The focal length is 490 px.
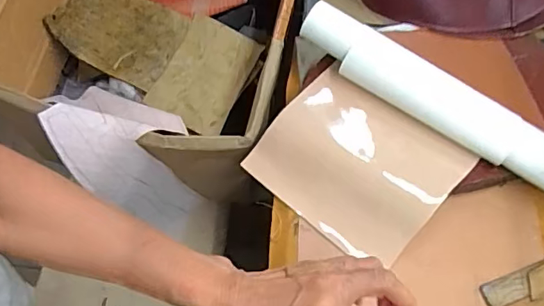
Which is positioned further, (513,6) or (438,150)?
(513,6)

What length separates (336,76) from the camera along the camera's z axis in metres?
0.527

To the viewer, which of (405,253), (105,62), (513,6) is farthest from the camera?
(105,62)

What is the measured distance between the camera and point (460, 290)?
1.523ft

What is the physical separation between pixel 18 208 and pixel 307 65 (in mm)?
350

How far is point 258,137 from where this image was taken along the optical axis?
20.21 inches

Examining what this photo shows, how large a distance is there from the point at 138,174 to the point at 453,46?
39.6 centimetres

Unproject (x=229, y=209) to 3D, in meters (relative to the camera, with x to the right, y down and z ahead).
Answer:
(-0.068, 0.086, 0.763)

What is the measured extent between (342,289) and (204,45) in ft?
1.591

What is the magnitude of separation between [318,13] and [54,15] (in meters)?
0.397

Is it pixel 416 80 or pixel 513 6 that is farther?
pixel 513 6

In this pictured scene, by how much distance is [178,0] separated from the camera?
0.775 m

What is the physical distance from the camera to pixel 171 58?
72.3 centimetres

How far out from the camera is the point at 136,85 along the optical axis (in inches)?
27.30

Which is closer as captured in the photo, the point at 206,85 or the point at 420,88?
the point at 420,88

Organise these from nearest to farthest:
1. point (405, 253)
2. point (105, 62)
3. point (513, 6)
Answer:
point (405, 253)
point (513, 6)
point (105, 62)

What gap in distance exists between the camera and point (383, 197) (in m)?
0.479

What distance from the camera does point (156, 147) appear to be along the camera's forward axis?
0.522 m

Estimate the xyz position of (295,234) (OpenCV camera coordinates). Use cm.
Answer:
(2.2, 7.7, 47.7)

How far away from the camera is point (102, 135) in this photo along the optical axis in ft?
1.677

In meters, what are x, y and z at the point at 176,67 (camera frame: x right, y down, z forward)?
(-0.144, -0.129, 0.719)

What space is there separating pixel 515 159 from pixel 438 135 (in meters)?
0.072

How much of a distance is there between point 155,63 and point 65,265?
43.8 cm
